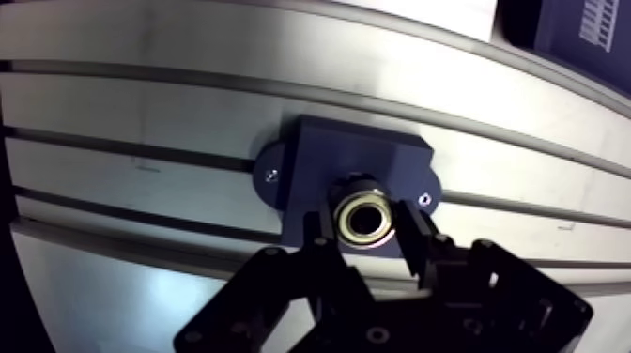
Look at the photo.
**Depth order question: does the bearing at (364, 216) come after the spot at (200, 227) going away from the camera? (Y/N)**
N

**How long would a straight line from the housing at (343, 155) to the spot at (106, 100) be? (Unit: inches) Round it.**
6 inches

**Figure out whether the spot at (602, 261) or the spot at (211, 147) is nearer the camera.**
the spot at (211, 147)

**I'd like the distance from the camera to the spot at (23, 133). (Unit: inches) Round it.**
8 inches

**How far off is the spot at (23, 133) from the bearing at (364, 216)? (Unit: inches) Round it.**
10 inches

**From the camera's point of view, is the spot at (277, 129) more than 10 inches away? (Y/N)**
N

